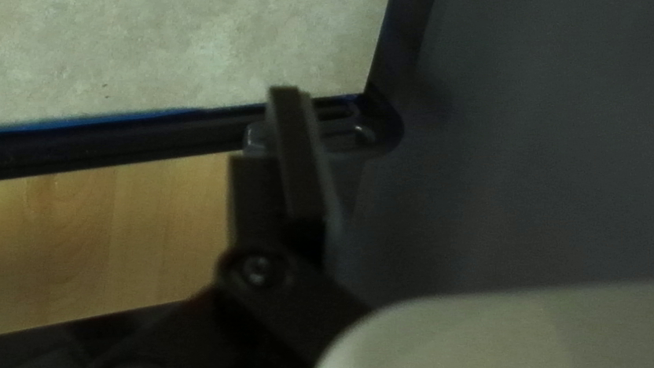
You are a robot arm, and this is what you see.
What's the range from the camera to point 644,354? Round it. about 8 cm
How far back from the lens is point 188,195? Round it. about 51 cm
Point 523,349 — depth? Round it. about 8 cm
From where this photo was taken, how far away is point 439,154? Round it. about 55 cm
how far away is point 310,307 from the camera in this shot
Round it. about 10 cm
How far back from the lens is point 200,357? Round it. about 10 cm
